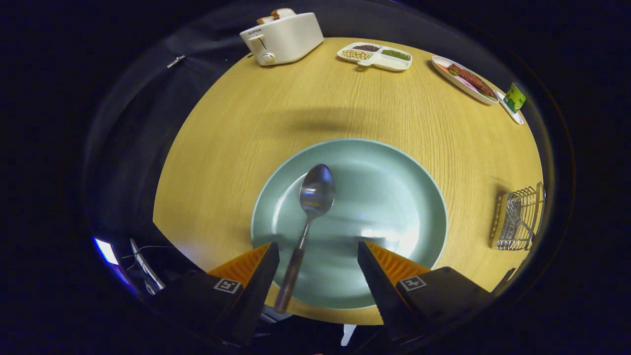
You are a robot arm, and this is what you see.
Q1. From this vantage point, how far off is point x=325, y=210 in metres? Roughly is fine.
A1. 0.17m

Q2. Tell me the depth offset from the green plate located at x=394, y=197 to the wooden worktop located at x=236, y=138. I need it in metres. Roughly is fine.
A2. 0.08m

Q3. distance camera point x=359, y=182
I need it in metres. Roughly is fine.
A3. 0.18m

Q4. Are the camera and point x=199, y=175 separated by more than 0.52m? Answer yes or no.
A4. no

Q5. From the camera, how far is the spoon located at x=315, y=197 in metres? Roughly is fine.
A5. 0.17m

